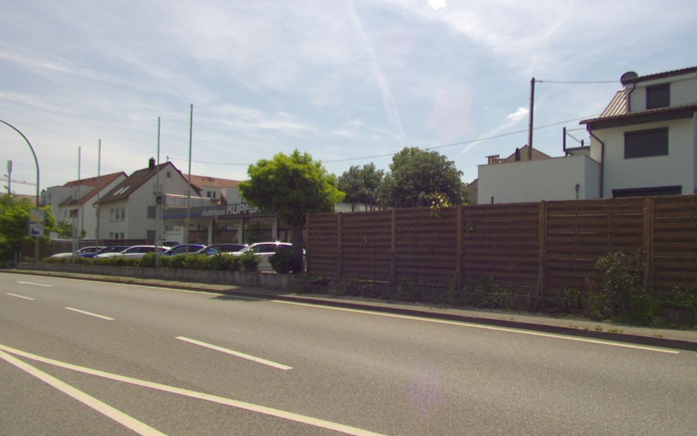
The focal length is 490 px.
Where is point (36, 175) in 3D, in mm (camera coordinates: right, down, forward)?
(-20610, -2730, 34153)

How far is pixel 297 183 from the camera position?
15.4 metres

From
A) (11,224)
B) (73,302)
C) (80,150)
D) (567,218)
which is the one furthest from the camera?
(11,224)

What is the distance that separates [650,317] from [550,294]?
1.92m

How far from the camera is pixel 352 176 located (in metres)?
61.6

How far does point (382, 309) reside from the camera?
10171mm

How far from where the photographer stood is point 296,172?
49.6ft

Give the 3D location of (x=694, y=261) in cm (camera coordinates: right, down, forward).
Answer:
(566, 68, 765)

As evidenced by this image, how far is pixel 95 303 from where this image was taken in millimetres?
13439

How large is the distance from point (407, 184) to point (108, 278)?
34684 mm

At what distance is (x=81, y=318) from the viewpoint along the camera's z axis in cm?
1049

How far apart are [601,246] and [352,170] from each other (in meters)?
53.7

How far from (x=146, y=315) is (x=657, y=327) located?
32.2ft

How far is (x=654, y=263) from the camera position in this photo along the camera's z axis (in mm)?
8033

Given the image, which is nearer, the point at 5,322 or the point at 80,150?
the point at 5,322

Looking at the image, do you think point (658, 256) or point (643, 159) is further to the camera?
point (643, 159)

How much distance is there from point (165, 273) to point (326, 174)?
8546mm

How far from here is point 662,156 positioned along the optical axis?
20101mm

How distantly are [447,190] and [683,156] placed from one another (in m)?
32.8

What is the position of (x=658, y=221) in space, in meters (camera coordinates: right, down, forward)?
(5.29, 0.05, 8.05)

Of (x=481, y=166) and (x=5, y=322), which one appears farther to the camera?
(x=481, y=166)

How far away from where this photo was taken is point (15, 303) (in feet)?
45.7

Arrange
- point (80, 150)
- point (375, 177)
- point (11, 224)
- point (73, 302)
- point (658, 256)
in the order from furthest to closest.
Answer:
1. point (375, 177)
2. point (11, 224)
3. point (80, 150)
4. point (73, 302)
5. point (658, 256)
